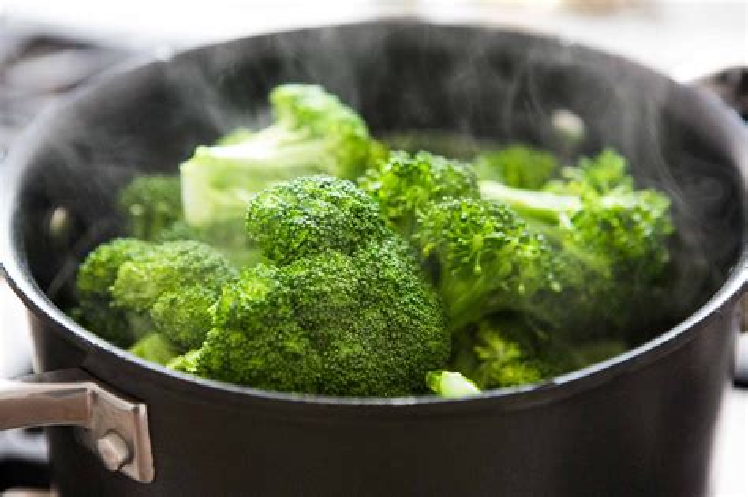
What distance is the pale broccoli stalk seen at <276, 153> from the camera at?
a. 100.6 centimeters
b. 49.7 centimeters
b. 49.7 centimeters
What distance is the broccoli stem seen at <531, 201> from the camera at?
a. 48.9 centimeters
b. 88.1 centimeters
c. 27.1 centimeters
a. 48.9 centimeters
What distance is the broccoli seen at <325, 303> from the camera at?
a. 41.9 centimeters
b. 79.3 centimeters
a. 41.9 centimeters
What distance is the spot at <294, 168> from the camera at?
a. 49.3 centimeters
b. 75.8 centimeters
a. 49.3 centimeters
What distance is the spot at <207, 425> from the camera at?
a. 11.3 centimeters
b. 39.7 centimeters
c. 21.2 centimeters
b. 39.7 centimeters
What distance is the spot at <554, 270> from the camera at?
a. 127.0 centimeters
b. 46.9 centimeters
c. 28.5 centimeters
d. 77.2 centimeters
b. 46.9 centimeters
